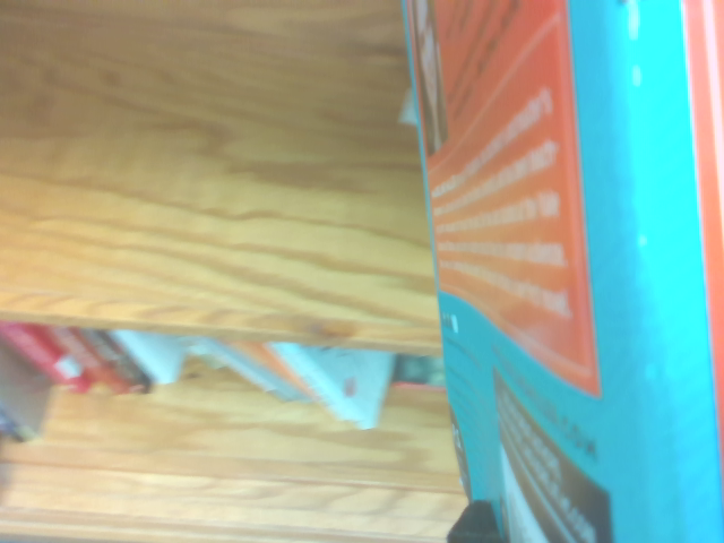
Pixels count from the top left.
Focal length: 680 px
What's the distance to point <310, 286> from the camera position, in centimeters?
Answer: Approximately 53.8 cm
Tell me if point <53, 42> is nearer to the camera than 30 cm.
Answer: No
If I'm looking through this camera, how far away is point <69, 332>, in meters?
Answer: Approximately 0.742 m
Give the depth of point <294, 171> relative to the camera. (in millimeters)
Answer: Approximately 601 mm
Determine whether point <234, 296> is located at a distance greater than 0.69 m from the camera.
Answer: No
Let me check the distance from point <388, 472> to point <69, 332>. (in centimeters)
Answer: Approximately 40.2 cm
